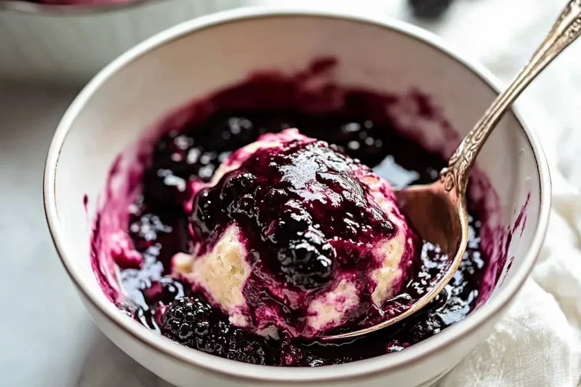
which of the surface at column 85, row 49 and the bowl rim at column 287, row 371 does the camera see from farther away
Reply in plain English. The surface at column 85, row 49 is the farther one.
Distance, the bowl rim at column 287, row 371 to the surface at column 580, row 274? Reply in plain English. My estimate is 4.9 in.
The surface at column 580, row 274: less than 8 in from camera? no
